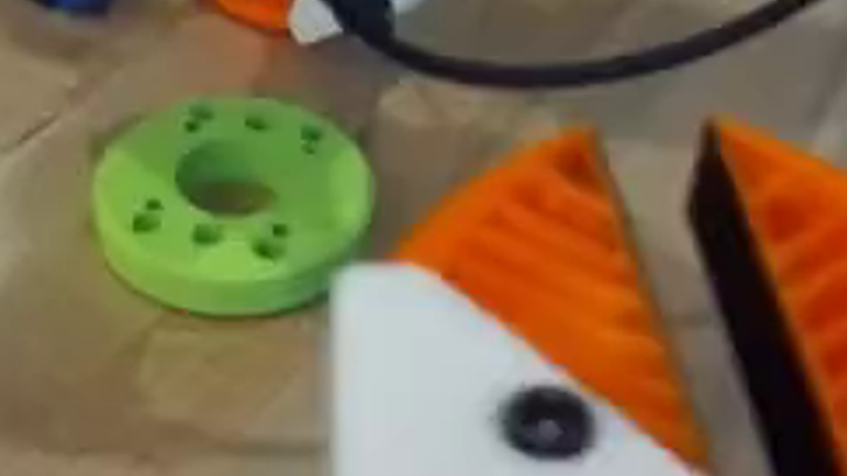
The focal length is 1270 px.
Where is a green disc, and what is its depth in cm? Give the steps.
Pixel: (229, 180)
Edge pixels: (96, 206), (372, 206)
Size in the image = 372 - 96 = 276 px
Real size ≈ 8.5 cm
Distance = focal length * real size / size in the image = 1270 * 8.5 / 276 = 39.1 cm
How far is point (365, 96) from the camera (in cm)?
47.0
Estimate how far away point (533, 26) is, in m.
0.51
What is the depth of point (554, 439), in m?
0.11
